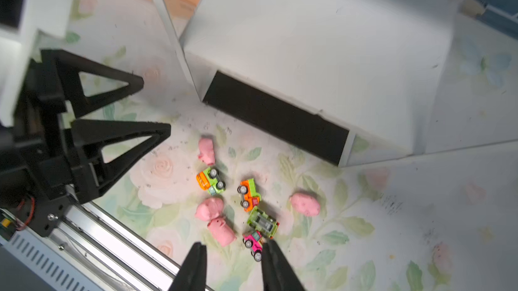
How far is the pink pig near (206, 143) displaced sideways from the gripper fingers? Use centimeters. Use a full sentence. The sideways correction needed to align the end effector with the pink pig near (206, 143) is 4.4 cm left.
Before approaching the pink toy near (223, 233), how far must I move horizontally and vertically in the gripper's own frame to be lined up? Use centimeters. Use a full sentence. The sideways and vertical offset from the gripper's axis to the pink toy near (223, 233) is 1.0 cm left and 21.2 cm down.
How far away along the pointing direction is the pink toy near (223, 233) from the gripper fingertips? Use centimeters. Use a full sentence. The approach depth from the fingertips to the pink toy near (223, 233) is about 17.6 cm.
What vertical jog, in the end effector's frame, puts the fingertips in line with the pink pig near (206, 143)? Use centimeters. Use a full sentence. The up/down move of the end effector in its own frame that lines it up with the pink pig near (206, 143) is 11.3 cm down.
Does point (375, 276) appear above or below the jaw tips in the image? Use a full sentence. Point (375, 276) appears below the jaw tips in the image.
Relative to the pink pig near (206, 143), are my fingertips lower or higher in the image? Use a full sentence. In the image, the fingertips appear lower than the pink pig near (206, 143).
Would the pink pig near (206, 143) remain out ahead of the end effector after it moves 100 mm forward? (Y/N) Y.
